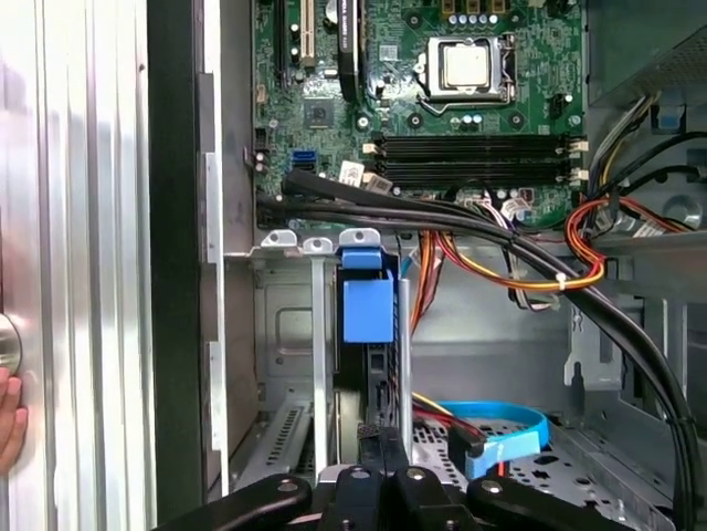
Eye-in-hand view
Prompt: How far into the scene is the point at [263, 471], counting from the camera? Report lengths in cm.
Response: approximately 22.3 centimeters

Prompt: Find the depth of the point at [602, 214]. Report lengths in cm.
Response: approximately 30.3 centimeters

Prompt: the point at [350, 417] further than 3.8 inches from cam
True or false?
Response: true

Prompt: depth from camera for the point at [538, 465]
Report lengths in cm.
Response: approximately 26.7 centimeters

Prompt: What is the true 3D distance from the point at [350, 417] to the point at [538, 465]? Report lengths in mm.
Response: approximately 151 millimeters

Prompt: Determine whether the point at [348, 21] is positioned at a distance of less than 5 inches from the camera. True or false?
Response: false

